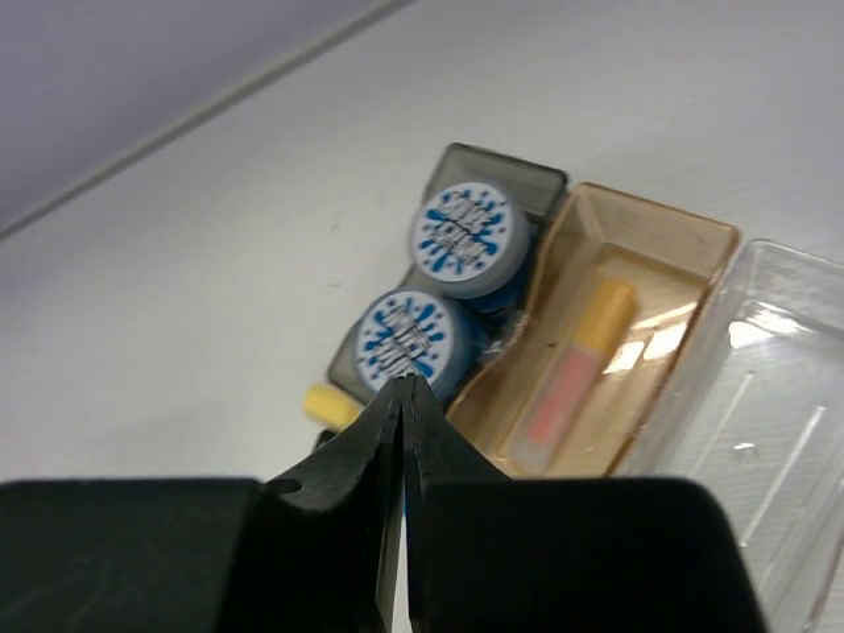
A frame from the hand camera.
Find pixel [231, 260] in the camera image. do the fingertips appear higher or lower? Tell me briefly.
The fingertips are lower in the camera image.
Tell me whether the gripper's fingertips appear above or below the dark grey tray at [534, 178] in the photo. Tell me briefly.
The gripper's fingertips appear below the dark grey tray at [534, 178] in the photo.
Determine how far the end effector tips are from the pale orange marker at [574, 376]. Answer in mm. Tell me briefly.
158 millimeters away.
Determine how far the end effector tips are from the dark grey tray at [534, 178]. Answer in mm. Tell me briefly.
166 millimeters away.
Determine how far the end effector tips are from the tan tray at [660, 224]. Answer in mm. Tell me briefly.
172 millimeters away.
